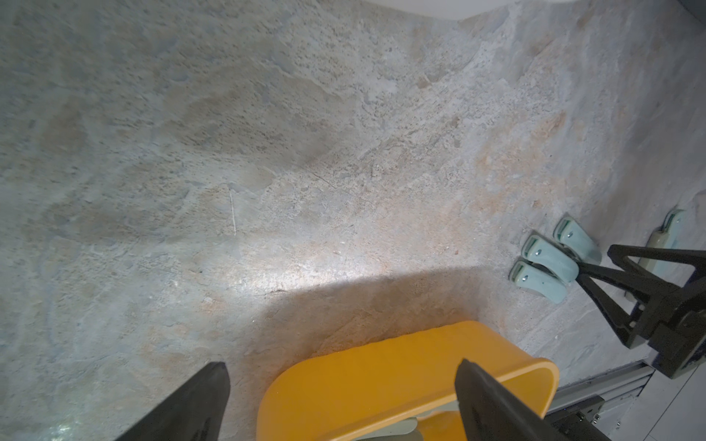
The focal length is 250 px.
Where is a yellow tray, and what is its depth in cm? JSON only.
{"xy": [342, 394], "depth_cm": 14.8}
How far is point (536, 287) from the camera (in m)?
0.248
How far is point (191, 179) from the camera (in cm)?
12.0
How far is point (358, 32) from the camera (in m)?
0.124
